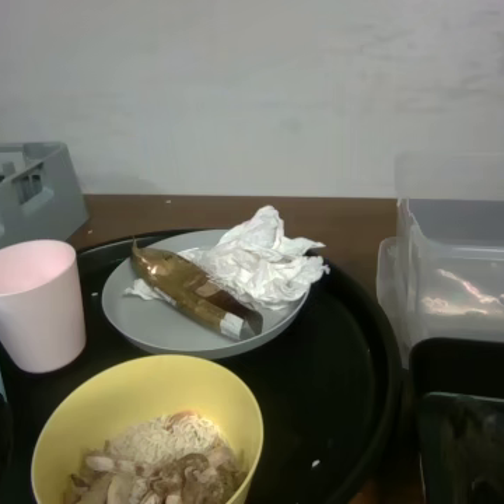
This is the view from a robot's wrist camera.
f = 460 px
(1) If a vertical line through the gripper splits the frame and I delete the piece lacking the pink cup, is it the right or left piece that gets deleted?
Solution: right
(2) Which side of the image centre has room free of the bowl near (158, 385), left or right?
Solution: right
